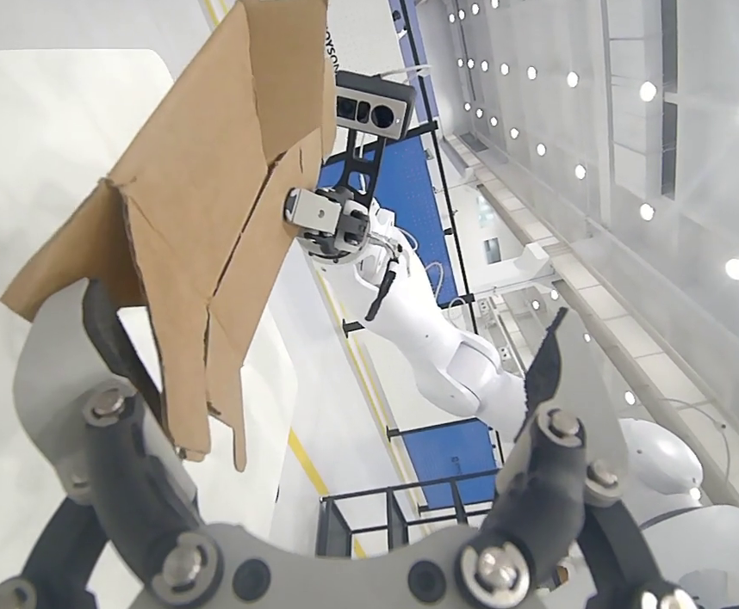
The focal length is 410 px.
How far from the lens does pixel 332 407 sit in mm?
2905

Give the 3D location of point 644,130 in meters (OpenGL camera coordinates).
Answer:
(2.665, 1.684, -3.975)

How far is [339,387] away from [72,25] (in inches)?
102.99

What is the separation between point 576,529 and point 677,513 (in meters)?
0.56

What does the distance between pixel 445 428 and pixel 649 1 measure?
411.1 cm

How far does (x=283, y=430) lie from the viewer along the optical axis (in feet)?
2.22

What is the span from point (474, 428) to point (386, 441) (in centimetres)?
83.9

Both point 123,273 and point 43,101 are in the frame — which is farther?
point 43,101

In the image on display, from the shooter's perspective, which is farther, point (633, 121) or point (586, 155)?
point (586, 155)

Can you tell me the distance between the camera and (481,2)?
5670 millimetres

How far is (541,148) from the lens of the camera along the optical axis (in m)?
5.74

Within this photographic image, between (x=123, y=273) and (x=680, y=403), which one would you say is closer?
(x=123, y=273)

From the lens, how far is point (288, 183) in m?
0.23

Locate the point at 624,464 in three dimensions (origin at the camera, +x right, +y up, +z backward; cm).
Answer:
(5.1, -3.2, -8.4)

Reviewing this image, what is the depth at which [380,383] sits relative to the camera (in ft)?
12.93

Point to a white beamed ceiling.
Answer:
[676,3]

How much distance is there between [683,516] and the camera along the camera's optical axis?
46.3 centimetres

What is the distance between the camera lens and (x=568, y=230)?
18.558ft
